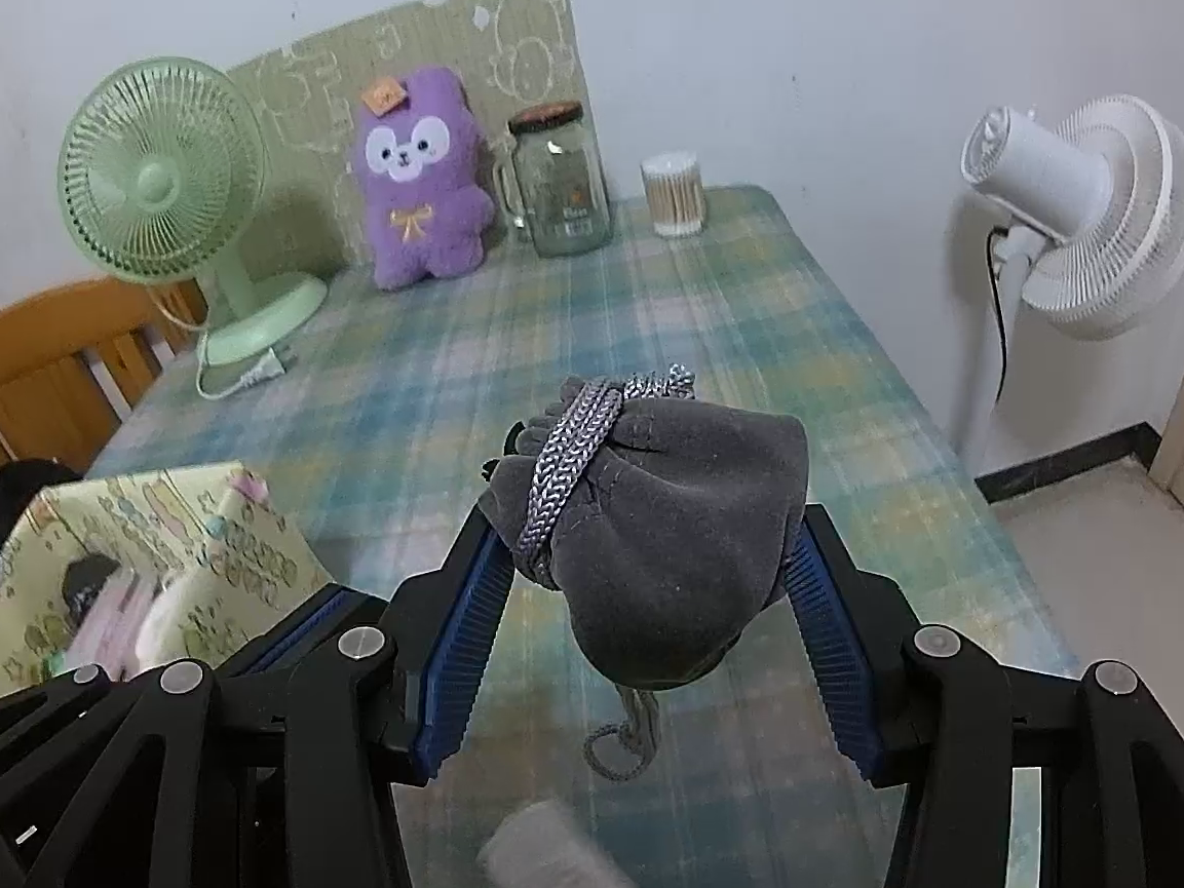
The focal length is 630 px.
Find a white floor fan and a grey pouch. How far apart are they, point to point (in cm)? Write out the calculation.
White floor fan: at (1106, 200), depth ≈ 51.5 cm
Grey pouch: at (679, 525), depth ≈ 9.7 cm
Gap in the image plane ≈ 50.7 cm
Depth gap = 51.5 − 9.7 = 41.8 cm
Straight-line distance = √(gap in the image plane² + depth gap²) = √(50.7² + 41.8²) = 65.7 cm
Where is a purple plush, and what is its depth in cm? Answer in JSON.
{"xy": [416, 154], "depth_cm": 56.7}
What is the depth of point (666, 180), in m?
0.570
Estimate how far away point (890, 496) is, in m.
0.297
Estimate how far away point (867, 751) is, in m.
0.064
